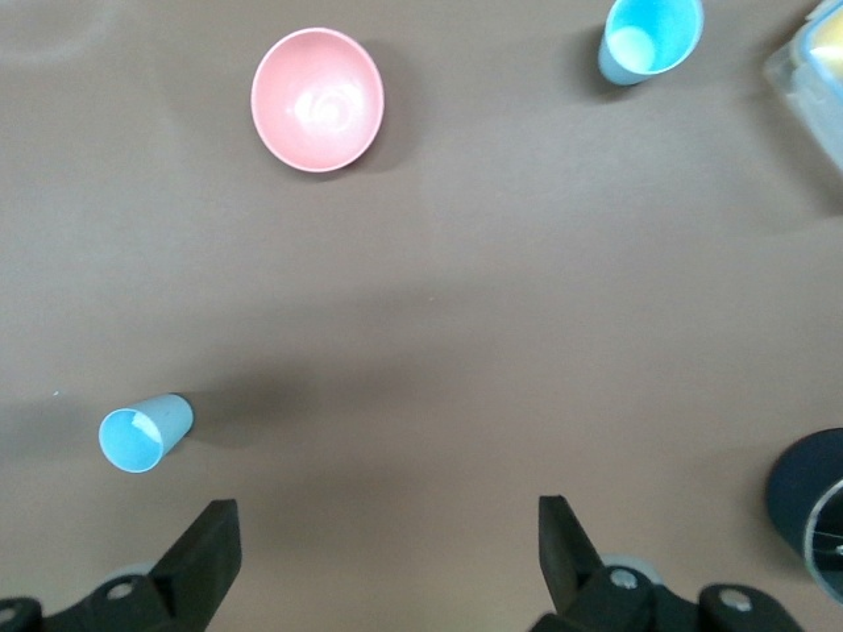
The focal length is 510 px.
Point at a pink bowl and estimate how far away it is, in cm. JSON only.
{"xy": [319, 99], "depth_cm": 54.2}
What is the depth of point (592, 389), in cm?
57.5
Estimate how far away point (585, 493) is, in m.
0.601
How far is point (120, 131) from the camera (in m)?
0.580
